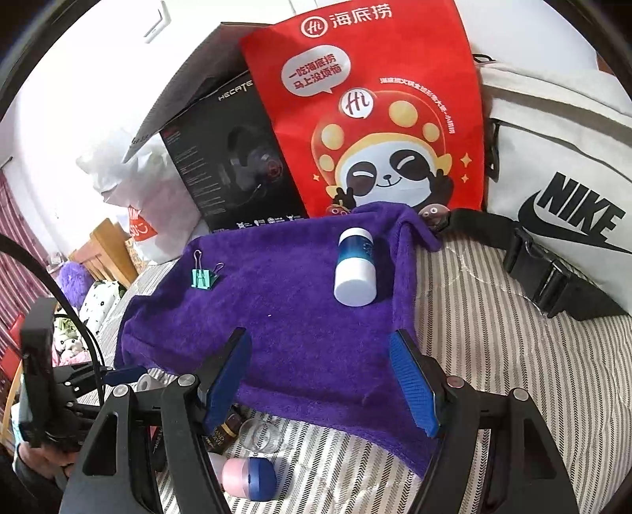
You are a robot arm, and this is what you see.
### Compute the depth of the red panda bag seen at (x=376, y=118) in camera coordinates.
21.0 centimeters

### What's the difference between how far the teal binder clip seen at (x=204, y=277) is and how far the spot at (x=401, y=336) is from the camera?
20.7 centimeters

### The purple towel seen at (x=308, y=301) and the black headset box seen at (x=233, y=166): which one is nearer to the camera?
the purple towel

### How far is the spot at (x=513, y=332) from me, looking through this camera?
13.8 centimeters

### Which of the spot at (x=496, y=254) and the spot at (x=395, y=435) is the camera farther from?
the spot at (x=496, y=254)

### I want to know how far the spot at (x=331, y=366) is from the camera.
17.4 centimeters

